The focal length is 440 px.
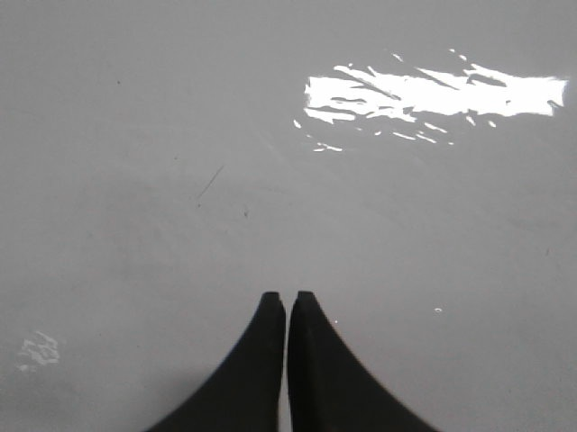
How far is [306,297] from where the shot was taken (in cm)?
10.9

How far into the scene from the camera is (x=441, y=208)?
0.605ft

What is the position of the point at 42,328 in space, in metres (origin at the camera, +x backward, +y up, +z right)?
(-0.174, -0.050, -0.096)

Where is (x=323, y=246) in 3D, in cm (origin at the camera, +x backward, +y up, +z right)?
(-18.2, -2.0, 1.4)

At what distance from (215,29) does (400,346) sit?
0.153 m

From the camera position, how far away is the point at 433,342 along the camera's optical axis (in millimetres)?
176

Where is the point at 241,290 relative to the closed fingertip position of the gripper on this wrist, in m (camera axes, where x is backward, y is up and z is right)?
(-0.062, -0.004, -0.019)

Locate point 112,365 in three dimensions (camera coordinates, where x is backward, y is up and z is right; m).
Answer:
(-0.173, -0.065, -0.068)

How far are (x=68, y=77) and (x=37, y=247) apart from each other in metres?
0.072

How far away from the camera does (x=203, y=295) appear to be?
0.584 feet

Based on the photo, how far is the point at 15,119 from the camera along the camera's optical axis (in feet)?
0.611

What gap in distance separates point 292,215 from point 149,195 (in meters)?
0.060

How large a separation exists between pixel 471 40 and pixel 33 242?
0.201m

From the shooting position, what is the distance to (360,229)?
0.183 meters

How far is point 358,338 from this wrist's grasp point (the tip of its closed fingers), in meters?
0.070

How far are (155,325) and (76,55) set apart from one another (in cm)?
11.8

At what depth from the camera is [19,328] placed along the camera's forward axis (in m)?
0.174

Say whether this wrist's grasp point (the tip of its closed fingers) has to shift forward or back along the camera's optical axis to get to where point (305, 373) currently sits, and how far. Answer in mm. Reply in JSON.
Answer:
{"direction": "back", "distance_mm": 34}

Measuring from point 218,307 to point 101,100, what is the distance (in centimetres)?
9.9

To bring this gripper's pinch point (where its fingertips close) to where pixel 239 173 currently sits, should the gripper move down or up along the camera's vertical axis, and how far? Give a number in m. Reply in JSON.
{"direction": "up", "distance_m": 0.044}

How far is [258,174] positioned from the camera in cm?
18.7

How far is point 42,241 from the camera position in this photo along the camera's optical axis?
0.179m
